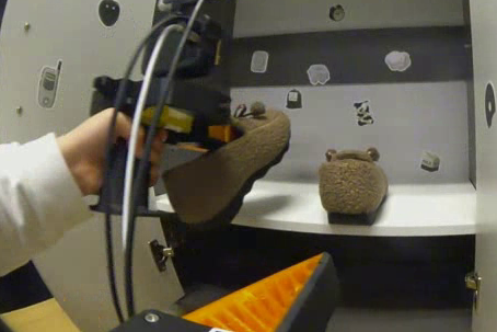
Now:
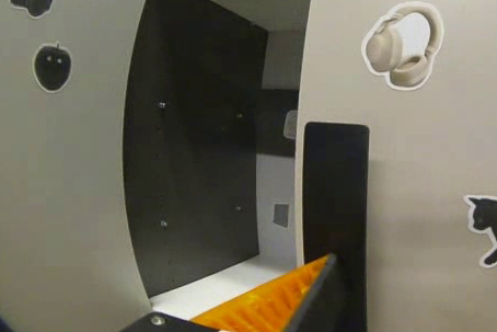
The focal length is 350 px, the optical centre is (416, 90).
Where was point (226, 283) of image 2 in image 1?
hidden
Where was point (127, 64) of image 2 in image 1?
[148, 17]
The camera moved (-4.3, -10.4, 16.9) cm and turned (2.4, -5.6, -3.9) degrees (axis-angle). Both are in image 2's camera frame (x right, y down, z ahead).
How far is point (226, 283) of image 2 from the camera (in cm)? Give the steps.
Same point in image 1: hidden, so can't triangulate
Depth ≈ 36.6 cm
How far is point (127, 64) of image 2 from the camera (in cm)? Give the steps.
Same point in image 1: (148, 17)
Lens distortion: too large to triangulate
Depth ≈ 29.2 cm
